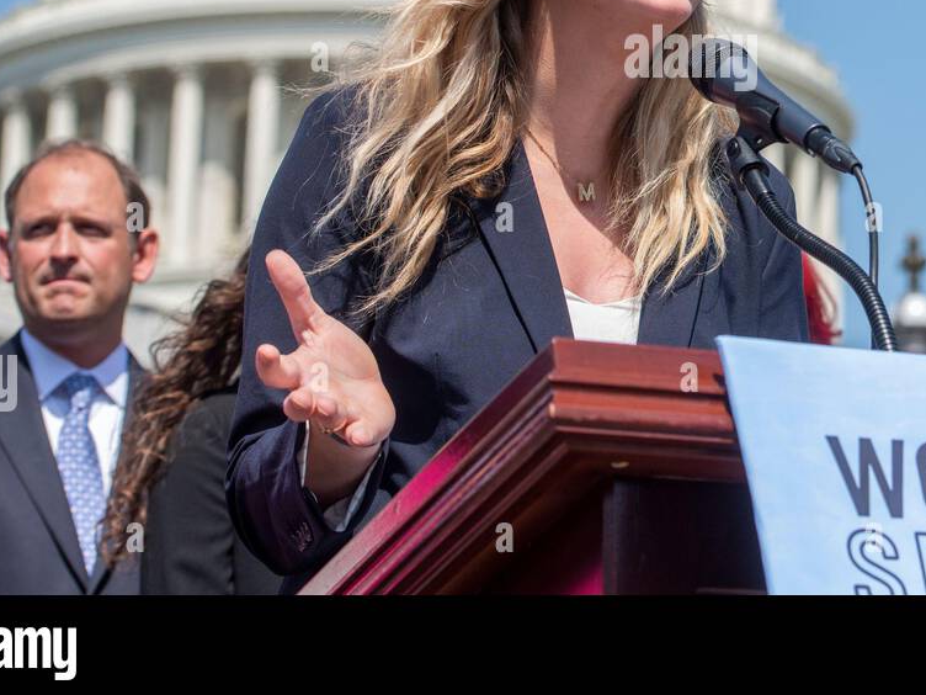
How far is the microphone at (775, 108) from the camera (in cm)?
394.7
